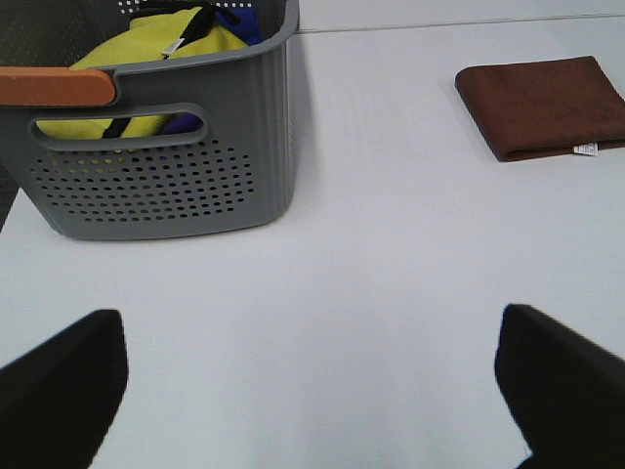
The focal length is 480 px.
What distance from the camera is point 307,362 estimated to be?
36.2 centimetres

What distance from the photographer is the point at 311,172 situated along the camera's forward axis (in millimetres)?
488

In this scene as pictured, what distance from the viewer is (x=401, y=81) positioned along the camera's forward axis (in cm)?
57.8

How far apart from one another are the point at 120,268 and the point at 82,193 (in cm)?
7.6

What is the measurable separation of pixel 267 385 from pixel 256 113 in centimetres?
19.5

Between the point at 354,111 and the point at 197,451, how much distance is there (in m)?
0.374

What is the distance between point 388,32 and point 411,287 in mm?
391

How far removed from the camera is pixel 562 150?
0.495m

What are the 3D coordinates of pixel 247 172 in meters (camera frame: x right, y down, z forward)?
(-0.050, -0.032, 0.380)

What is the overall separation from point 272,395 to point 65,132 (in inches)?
9.32

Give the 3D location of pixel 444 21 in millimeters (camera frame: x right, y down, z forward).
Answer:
(181, -258, 657)

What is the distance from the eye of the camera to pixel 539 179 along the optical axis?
18.63 inches

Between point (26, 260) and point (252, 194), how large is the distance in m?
0.209

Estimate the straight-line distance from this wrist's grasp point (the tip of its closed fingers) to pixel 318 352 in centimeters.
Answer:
25.6

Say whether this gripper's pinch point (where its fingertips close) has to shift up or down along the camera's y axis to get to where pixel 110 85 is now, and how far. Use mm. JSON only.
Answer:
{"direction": "up", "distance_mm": 108}

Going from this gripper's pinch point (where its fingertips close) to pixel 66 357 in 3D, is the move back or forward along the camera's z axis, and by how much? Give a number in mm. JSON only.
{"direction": "back", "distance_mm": 27}

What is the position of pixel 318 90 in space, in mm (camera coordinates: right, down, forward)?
(10, -145, 571)

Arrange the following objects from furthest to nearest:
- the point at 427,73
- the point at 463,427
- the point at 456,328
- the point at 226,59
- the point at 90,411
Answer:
the point at 427,73
the point at 456,328
the point at 463,427
the point at 226,59
the point at 90,411

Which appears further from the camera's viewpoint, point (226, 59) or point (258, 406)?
point (258, 406)

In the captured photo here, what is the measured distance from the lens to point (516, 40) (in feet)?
2.042

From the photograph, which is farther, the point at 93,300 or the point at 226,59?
the point at 93,300

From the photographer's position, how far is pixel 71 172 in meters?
0.359

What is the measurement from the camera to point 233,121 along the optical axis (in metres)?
0.334

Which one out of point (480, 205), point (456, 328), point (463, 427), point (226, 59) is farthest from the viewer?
point (480, 205)

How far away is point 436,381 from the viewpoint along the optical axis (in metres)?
0.350

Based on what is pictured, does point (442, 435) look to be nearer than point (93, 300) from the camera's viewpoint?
Yes

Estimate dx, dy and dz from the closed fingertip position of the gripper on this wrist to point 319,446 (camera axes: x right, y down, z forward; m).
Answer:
(0.006, 0.124, 0.204)
